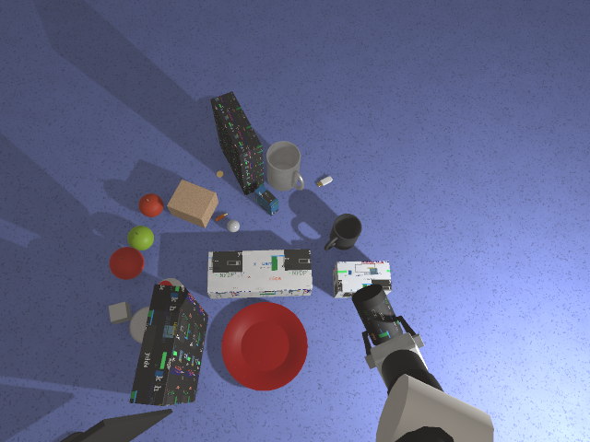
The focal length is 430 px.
So how far away from us is the box at (259, 273) in this picture? A rough figure will do.
101 cm
So how far away from us is the cube at (120, 312) in this picture? A rough figure will do.
99 cm
So how far away from us is the point at (250, 168) in this picture? A rough figure will do.
103 cm
So how far away from us is the point at (410, 312) in this picture? A rough figure will do.
106 cm
So how far away from us is the point at (15, 206) in this picture? A rough figure will do.
111 cm
So how far away from us is the point at (357, 47) in this picture? A rough figure will do.
136 cm
how far is the cube at (120, 312) from the point at (207, 318) in real life
A rough figure will do.
20 cm
